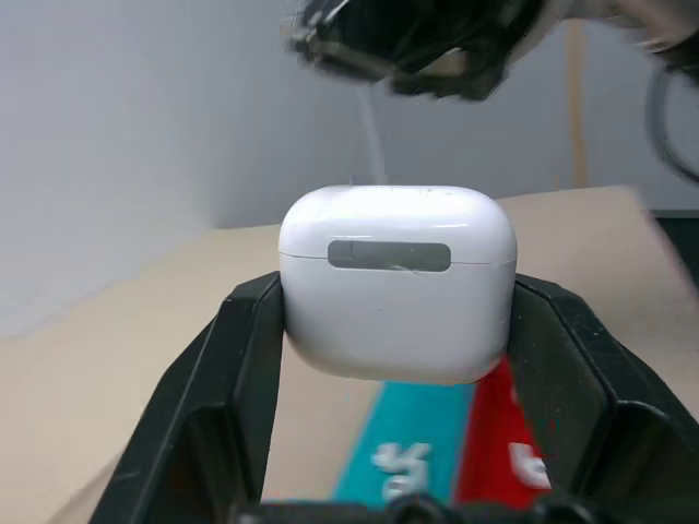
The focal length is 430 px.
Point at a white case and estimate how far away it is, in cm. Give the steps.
Position in the image: (399, 273)
Endpoints: (282, 283), (513, 286)
Size in pixels = √((513 − 282)² + (286 − 283)²) = 231 px
Physical size ≈ 4.7 cm
Depth = focal length × physical size ÷ size in pixels = 430 × 4.7 ÷ 231 = 8.7 cm
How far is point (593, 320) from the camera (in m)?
0.07
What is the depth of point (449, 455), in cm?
23.9
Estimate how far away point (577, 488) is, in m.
0.07
